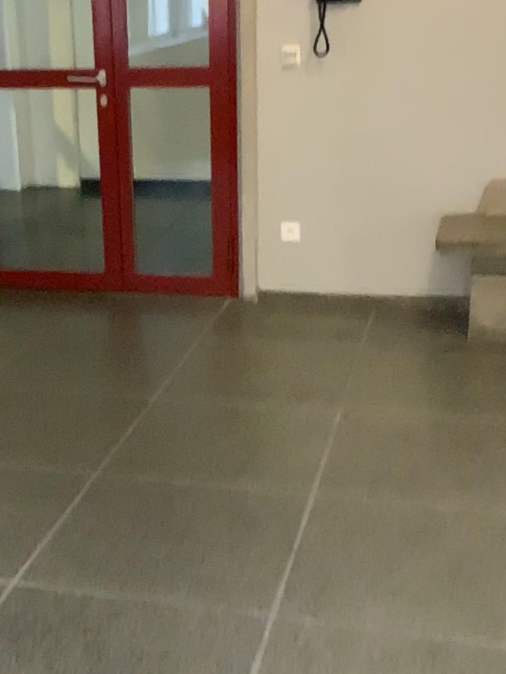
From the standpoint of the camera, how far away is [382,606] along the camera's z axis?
2.80 m

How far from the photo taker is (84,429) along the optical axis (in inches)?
153

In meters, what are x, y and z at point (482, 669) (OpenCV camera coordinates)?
(0.51, 0.74, 2.55)

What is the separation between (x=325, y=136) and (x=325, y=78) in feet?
0.82

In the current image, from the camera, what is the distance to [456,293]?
5083mm

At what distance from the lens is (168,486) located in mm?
3463

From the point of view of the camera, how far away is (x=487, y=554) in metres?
3.05

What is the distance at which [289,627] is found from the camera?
271 centimetres

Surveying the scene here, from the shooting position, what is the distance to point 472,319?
4669mm

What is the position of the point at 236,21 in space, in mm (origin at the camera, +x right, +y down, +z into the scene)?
(-73, -1397, 4933)

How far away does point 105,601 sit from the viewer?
281 centimetres

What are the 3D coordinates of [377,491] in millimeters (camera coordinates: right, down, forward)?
(373, 466, 3414)

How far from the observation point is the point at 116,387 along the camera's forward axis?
429 centimetres
